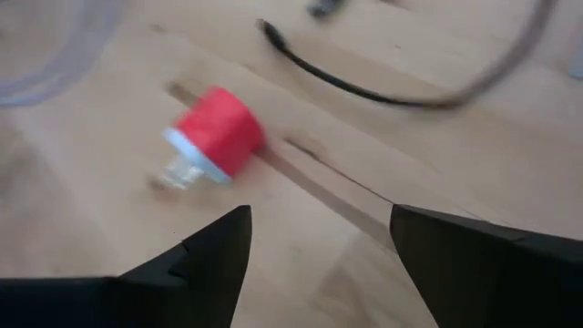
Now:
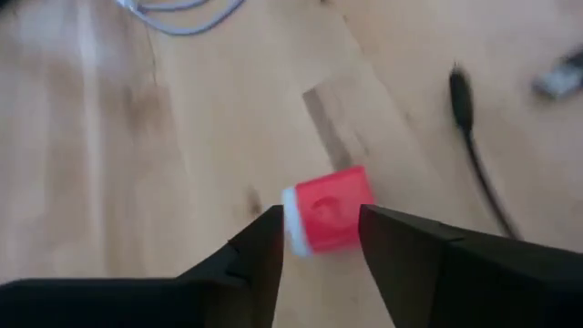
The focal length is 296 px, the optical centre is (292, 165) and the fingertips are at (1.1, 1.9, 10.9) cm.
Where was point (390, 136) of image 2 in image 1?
[241, 82]
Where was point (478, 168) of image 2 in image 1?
[304, 65]
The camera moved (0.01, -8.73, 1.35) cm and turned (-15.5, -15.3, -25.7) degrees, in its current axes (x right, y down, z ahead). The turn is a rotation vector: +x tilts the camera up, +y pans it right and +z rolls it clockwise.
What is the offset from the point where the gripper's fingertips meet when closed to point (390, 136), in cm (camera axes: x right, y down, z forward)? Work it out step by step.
Match in image 1: (241, 82)
Lens distortion: small
With the camera's turn undone = (241, 82) rotated by (15.5, 15.3, 25.7) degrees = (383, -11)
Shift in y = -11 - 136 = -147 px
Pixels from centre = -11 - 165 = -176 px
Depth = (focal length · move down - pixels from centre · move ahead) / shift = (296 · (-8.73) - (-176) · 1.35) / (-147) = (-2584.08 - (-237.6)) / (-147) = -2346.48 / (-147) = 16.0 cm
Right of the camera = (x - centre x) · depth / focal length = (390 - 292) · 16.0 / 296 = 5.3 cm
Down from the camera = (y - centre y) · depth / focal length = (136 - 165) · 16.0 / 296 = -1.6 cm
From the fingertips = (right, down, depth) - fingertips = (5.3, -1.6, 16.0) - (1.1, 1.9, 10.9) = (4.2, -3.5, 5.1) cm
Between the fingers? no
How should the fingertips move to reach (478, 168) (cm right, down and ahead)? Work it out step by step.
Match in image 1: (304, 65)
Lens distortion: small
With the camera's turn undone = (304, 65) rotated by (15.5, 15.3, 25.7) degrees = (465, -6)
Shift in y = -6 - 168 = -174 px
Pixels from centre = -6 - 165 = -171 px
Depth = (focal length · move down - pixels from centre · move ahead) / shift = (296 · (-8.73) - (-171) · 1.35) / (-174) = (-2584.08 - (-230.85)) / (-174) = -2353.23 / (-174) = 13.5 cm
Right of the camera = (x - centre x) · depth / focal length = (478 - 292) · 13.5 / 296 = 8.5 cm
Down from the camera = (y - centre y) · depth / focal length = (168 - 165) · 13.5 / 296 = 0.1 cm
From the fingertips = (right, down, depth) - fingertips = (8.5, 0.1, 13.5) - (1.1, 1.9, 10.9) = (7.4, -1.8, 2.6) cm
Between the fingers? no
